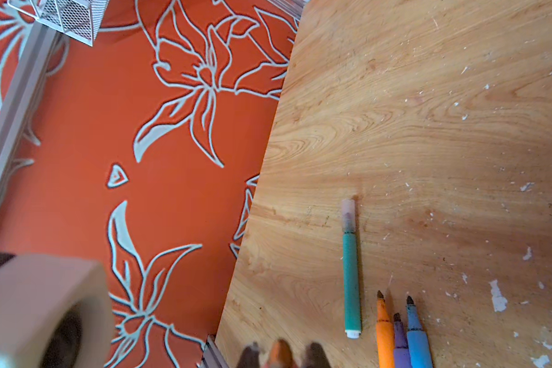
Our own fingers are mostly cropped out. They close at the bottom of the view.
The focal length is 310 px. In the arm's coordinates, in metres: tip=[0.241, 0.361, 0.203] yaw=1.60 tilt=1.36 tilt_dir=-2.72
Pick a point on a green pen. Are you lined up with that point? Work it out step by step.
Green pen: at (350, 280)
Going straight down, the gripper lands at: (279, 359)
Error right in the image ≈ -0.140 m, after correcting for the viewing angle (in raw pixels, the point is right of the landing spot)
Error up in the image ≈ 0.103 m
Image right, in the arm's axes = (cos(yaw), sin(yaw)) = (cos(1.60), sin(1.60)) = (-0.029, 1.000)
Image up, in the arm's axes = (-sin(yaw), cos(yaw)) = (-1.000, -0.029)
Move = error right × image right + error up × image up = -0.140 × (-0.029, 1.000) + 0.103 × (-1.000, -0.029) = (-0.099, -0.143) m
Target = tip + move = (0.241, 0.361) + (-0.099, -0.143) = (0.142, 0.218) m
Distance to move = √((-0.099)² + (-0.143)²) = 0.174 m
Lined up (within 0.02 m)? 0.174 ≥ 0.02, so no
